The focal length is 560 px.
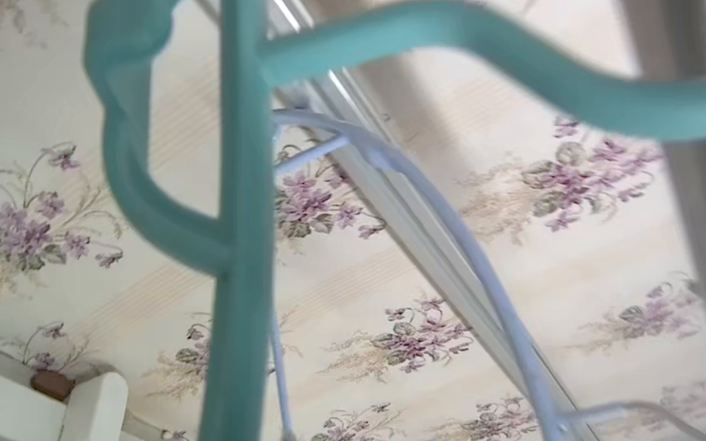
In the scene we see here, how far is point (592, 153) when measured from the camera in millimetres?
429

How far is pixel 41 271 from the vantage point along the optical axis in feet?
1.47

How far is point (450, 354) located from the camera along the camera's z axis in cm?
60.8

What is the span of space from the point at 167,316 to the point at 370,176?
0.835 feet

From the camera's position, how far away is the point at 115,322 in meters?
0.50

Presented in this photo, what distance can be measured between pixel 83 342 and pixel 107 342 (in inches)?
0.82

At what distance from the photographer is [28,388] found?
1.667 feet

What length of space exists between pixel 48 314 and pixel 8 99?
0.667 feet

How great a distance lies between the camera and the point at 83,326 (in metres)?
0.50

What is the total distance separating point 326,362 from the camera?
590 mm

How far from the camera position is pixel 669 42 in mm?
101

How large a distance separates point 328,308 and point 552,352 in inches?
10.41

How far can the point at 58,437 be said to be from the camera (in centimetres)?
49.2

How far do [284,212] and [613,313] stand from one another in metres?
0.36

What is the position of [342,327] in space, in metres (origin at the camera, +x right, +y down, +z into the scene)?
(-0.012, 0.102, 0.553)

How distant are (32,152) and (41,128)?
20 mm

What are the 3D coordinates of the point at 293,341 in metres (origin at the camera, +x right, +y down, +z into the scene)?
(-0.061, 0.116, 0.560)

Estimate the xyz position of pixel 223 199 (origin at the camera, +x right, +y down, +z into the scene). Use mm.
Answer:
(-20, -3, 84)
